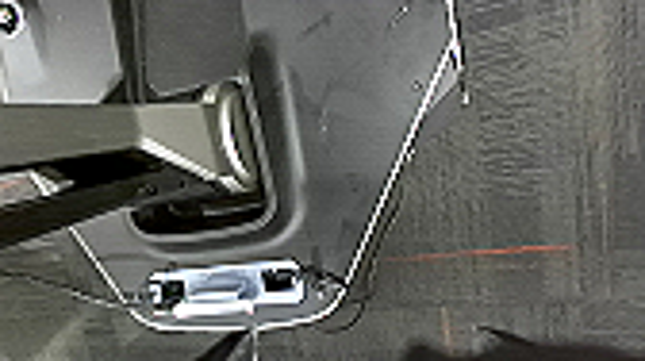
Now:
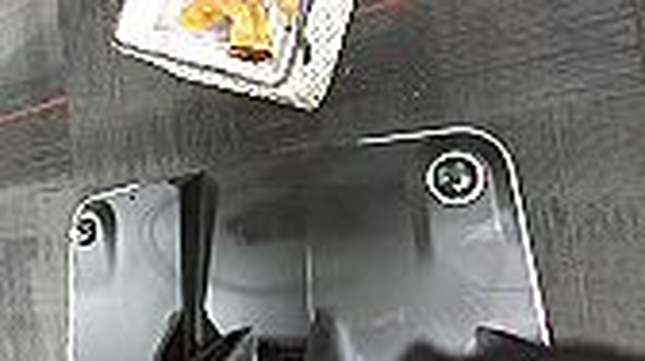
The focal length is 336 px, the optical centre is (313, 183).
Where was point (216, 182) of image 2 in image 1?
out of view
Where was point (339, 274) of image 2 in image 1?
out of view
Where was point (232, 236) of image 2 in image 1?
[165, 1]
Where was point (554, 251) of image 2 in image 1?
[476, 30]
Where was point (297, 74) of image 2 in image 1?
out of view
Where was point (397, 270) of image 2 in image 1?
out of view
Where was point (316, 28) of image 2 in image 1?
out of view
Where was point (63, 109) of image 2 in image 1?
out of view
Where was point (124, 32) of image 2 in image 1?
out of view
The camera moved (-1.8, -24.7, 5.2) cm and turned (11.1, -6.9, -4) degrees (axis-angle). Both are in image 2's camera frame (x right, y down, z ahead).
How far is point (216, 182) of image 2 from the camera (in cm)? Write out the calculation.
Match in image 1: out of view, so can't triangulate
Depth ≈ 51.6 cm
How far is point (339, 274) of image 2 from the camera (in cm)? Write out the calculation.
Match in image 1: out of view, so can't triangulate
Depth ≈ 38.3 cm
